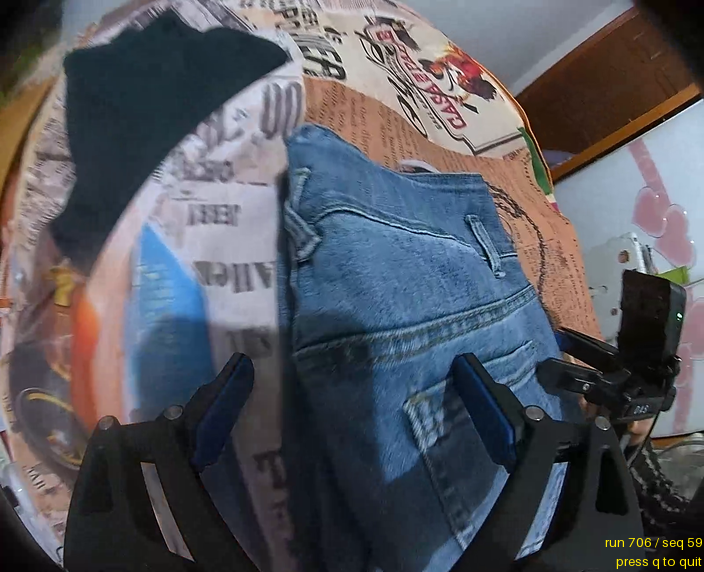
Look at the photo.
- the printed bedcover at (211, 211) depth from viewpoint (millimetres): 133
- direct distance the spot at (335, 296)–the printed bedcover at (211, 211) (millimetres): 91
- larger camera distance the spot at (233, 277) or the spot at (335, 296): spot at (233, 277)
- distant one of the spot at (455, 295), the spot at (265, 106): spot at (265, 106)
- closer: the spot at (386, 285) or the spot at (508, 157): spot at (386, 285)
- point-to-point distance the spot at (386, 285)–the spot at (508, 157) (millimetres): 408
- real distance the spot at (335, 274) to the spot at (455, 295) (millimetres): 60
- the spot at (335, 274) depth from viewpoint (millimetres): 105
